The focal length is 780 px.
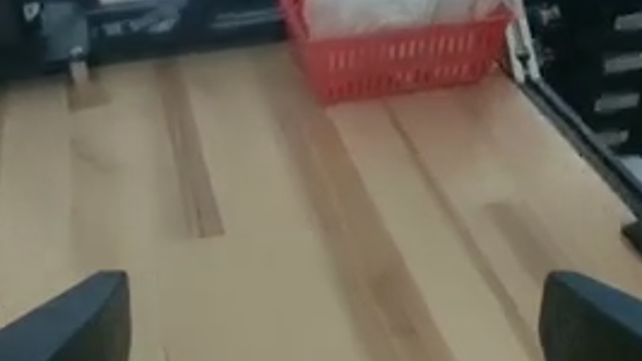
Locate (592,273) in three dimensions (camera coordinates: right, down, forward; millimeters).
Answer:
(143, 49, 422)

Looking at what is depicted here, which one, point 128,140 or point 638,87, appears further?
point 638,87

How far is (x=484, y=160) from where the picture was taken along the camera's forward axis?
500 mm

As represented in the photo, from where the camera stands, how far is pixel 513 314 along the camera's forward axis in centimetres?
39.9

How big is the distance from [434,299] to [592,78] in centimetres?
39.3

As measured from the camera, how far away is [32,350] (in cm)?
7.6

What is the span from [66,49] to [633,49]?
49.1cm

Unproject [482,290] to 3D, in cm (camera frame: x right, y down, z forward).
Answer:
(8.3, 5.7, 41.3)

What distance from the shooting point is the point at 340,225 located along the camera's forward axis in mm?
452

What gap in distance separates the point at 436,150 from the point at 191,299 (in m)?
0.194

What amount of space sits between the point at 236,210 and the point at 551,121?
227 millimetres

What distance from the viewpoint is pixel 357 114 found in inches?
21.45

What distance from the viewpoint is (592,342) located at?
0.311ft

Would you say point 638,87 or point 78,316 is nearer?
point 78,316

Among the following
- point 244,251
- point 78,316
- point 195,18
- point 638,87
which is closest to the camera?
point 78,316

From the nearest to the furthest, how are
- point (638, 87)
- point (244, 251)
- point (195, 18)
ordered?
1. point (244, 251)
2. point (195, 18)
3. point (638, 87)

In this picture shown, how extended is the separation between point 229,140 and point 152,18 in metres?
0.159

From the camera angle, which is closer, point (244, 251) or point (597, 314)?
point (597, 314)

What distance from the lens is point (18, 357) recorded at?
7.5 cm

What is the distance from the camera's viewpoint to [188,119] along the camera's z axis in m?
0.541

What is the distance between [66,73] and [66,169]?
12.6cm

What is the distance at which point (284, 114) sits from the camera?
54.5 centimetres

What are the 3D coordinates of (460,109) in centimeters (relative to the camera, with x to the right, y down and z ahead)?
(9.6, -5.0, 54.9)
